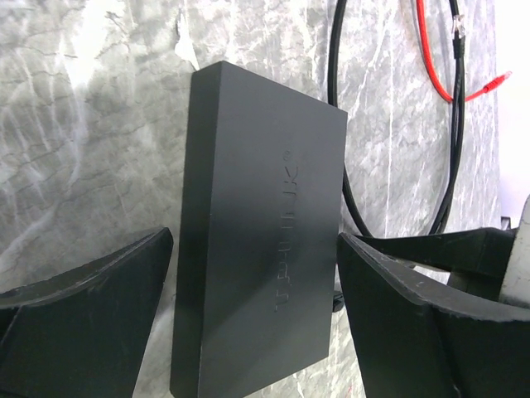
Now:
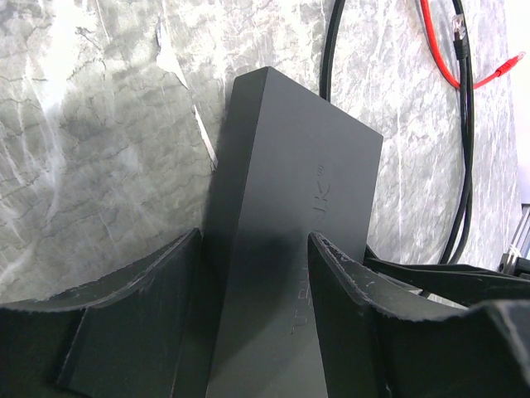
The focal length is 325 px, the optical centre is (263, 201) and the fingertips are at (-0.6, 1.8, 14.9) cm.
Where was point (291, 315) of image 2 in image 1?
[272, 294]
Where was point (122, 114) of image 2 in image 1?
[141, 94]
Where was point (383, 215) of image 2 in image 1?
[371, 213]
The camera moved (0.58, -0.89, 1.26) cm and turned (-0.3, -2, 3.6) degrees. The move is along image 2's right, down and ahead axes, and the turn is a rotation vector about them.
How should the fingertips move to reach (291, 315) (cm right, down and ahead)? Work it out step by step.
Same point in image 1: (272, 294)
Lens distortion: small
Corrected for the turn = (272, 294) rotated by (0.3, 2, -3.6) degrees = (289, 291)
Parallax in y = 291 - 315 = -24 px
Pixels from centre = 291 - 201 = 90 px
Depth = (focal length * move down - pixels from centre * move ahead) / parallax = (325 * (-0.89) - 90 * 1.26) / (-24) = (-289.25 - 113.4) / (-24) = -402.65 / (-24) = 16.8 cm
Right of the camera = (x - centre x) * depth / focal length = (291 - 263) * 16.8 / 325 = 1.4 cm
Down from the camera = (y - centre y) * depth / focal length = (315 - 201) * 16.8 / 325 = 5.9 cm
From the fingertips = (right, down, depth) - fingertips = (1.4, 5.9, 16.8) - (-0.6, 1.8, 14.9) = (2.0, 4.1, 1.9) cm
Would the fingertips close on that exact spot? no
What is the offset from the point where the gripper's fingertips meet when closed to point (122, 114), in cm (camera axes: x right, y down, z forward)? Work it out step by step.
Same point in image 1: (141, 94)
Lens distortion: small
Corrected for the turn = (141, 94) rotated by (0.3, 2, -3.6) degrees = (147, 101)
Parallax in x = 147 - 122 = 25 px
Pixels from centre = 147 - 263 = -116 px
Depth = (focal length * move right - pixels from centre * move ahead) / parallax = (325 * 0.58 - (-116) * 1.26) / 25 = (188.5 - (-146.16)) / 25 = 334.66 / 25 = 13.4 cm
Right of the camera = (x - centre x) * depth / focal length = (122 - 263) * 13.4 / 325 = -5.8 cm
Down from the camera = (y - centre y) * depth / focal length = (114 - 201) * 13.4 / 325 = -3.6 cm
From the fingertips = (right, down, depth) - fingertips = (-5.8, -3.6, 13.4) - (-0.6, 1.8, 14.9) = (-5.2, -5.4, -1.5) cm
Would the fingertips close on that exact spot? no
